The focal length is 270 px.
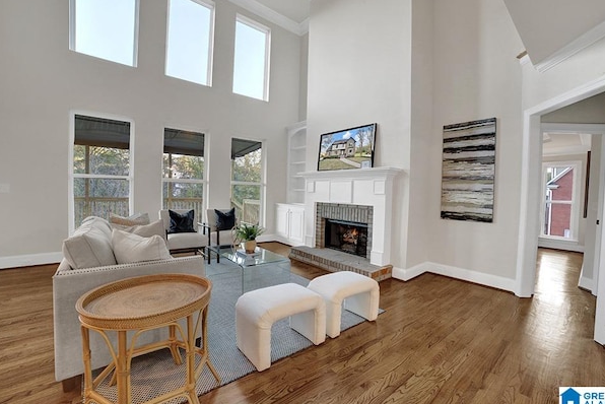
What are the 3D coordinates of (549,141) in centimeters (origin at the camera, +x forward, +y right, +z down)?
(637, 592, -145)

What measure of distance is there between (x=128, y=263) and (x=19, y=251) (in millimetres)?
3654

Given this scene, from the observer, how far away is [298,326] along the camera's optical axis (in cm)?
239

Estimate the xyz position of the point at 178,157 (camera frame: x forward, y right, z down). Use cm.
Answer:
(544, -242, -87)

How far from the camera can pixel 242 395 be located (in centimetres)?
169

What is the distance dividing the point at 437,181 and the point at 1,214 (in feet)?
20.7

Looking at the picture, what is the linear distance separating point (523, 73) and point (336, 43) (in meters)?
2.98

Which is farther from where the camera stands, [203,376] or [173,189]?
[173,189]

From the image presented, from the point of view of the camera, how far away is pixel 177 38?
5.32 m

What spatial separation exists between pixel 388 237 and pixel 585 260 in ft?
8.45

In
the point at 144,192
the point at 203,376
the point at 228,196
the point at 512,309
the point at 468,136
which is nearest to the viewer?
the point at 203,376

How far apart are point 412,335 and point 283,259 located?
166 cm

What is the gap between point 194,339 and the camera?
161 cm

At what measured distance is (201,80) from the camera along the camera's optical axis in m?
5.61

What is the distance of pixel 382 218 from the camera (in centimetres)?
398

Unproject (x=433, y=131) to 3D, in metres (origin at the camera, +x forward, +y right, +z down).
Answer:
(4.14, 2.02, -1.08)

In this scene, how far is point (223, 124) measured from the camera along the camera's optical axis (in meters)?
5.85

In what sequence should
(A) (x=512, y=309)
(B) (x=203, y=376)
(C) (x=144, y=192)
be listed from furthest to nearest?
(C) (x=144, y=192) > (A) (x=512, y=309) > (B) (x=203, y=376)

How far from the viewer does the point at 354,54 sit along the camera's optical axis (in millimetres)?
4606

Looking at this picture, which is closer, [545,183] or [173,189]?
[173,189]

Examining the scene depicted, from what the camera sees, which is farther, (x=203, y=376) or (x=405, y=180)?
(x=405, y=180)

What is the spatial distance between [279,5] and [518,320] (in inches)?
275

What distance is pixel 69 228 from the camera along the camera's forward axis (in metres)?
4.50
